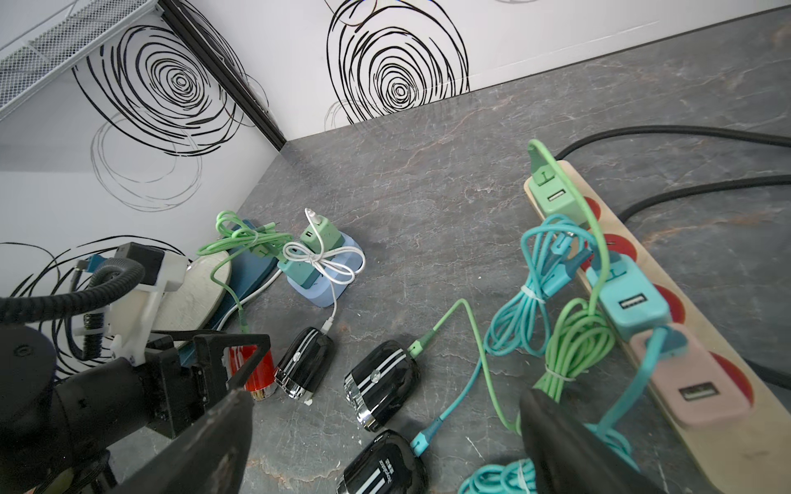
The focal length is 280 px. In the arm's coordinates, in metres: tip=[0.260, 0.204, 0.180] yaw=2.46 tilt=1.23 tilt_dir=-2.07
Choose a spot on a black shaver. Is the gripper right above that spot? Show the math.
Black shaver: at (380, 383)
Spot straight below the gripper: (488, 461)
Offset right in the image ≈ -0.077 m
Offset up in the image ≈ 0.052 m
Image right, in the arm's axes = (cos(yaw), sin(yaw)) = (cos(2.46), sin(2.46)) = (-0.777, 0.630)
Image up, in the arm's axes = (-sin(yaw), cos(yaw)) = (-0.630, -0.777)
Move = offset right × image right + offset up × image up = -0.077 × (-0.777, 0.630) + 0.052 × (-0.630, -0.777) = (0.027, -0.089) m
Goal = tip + move = (0.260, 0.204) + (0.027, -0.089) = (0.287, 0.115) m
Distance to move = √(0.027² + (-0.089)²) = 0.093 m
Lined up (within 0.02 m)? 0.093 ≥ 0.02, so no
